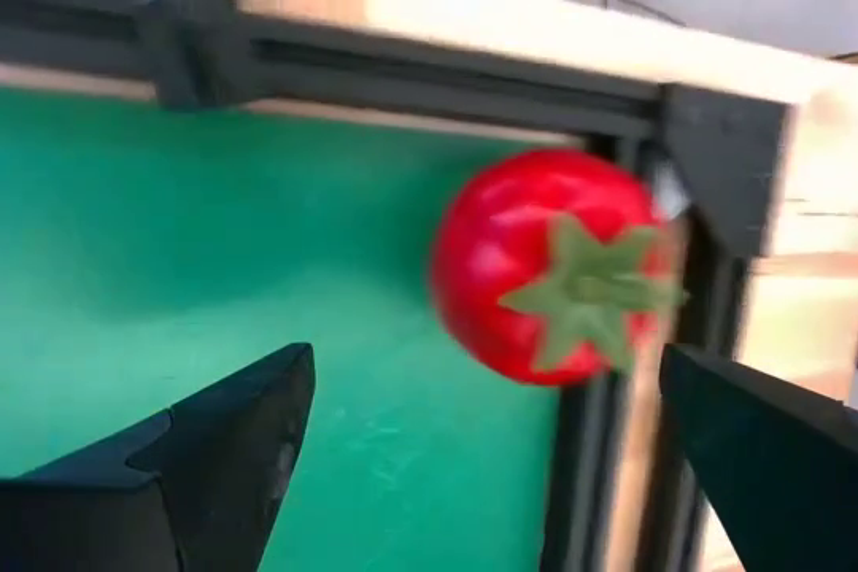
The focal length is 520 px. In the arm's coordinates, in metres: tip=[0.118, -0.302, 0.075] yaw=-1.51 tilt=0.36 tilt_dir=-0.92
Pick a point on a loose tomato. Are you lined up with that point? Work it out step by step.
Loose tomato: at (547, 266)
Where the gripper would land: (435, 318)
Error right in the image ≈ 0.027 m
Error up in the image ≈ 0.017 m
Image right, in the arm's axes = (cos(yaw), sin(yaw)) = (cos(-1.51), sin(-1.51)) = (0.061, -0.998)
Image up, in the arm's axes = (-sin(yaw), cos(yaw)) = (0.998, 0.061)
Move = error right × image right + error up × image up = 0.027 × (0.061, -0.998) + 0.017 × (0.998, 0.061) = (0.019, -0.026) m
Goal = tip + move = (0.118, -0.302) + (0.019, -0.026) = (0.137, -0.328) m
Distance to move = √(0.019² + (-0.026)²) = 0.032 m
Lined up (within 0.02 m)? 0.032 ≥ 0.02, so no
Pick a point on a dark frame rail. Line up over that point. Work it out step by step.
Dark frame rail: at (421, 72)
Where the gripper would land: (435, 318)
Error right in the image ≈ 0.004 m
Error up in the image ≈ 0.079 m
Image right, in the arm's axes = (cos(yaw), sin(yaw)) = (cos(-1.51), sin(-1.51)) = (0.061, -0.998)
Image up, in the arm's axes = (-sin(yaw), cos(yaw)) = (0.998, 0.061)
Move = error right × image right + error up × image up = 0.004 × (0.061, -0.998) + 0.079 × (0.998, 0.061) = (0.079, 0.001) m
Goal = tip + move = (0.118, -0.302) + (0.079, 0.001) = (0.197, -0.301) m
Distance to move = √(0.079² + 0.001²) = 0.079 m
Already lined up (within 0.02 m)? 0.079 ≥ 0.02, so no
